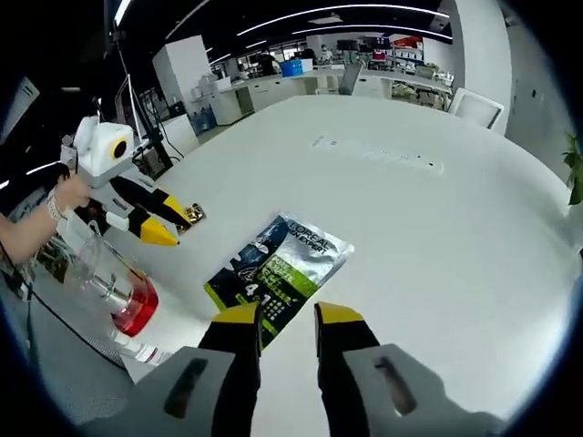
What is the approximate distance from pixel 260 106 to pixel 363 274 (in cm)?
313.9

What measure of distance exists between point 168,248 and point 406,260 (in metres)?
0.357

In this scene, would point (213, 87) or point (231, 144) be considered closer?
point (231, 144)

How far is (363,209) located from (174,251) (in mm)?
300

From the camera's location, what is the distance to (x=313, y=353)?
0.146 meters

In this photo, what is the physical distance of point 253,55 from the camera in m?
3.736

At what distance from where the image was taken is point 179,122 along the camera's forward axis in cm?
160.6

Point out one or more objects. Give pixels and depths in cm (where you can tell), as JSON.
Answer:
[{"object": "clear bottle", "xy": [109, 282]}, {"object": "counter", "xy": [410, 228], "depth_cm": 21.8}, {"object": "gold packet", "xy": [193, 216], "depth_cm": 32.4}]

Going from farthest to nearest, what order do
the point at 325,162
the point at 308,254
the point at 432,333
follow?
the point at 325,162, the point at 308,254, the point at 432,333

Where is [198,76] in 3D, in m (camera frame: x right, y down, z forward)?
(-2.010, -3.116, 3.018)

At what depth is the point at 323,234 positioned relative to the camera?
24.2 cm

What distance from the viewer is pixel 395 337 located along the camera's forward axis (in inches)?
5.38

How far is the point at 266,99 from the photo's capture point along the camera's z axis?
2498mm

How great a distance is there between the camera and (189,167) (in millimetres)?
501

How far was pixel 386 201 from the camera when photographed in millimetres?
258

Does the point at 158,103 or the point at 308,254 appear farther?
the point at 158,103

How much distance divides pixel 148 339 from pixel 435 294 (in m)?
0.357

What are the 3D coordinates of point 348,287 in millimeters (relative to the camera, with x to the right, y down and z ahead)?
(62, 72, 186)
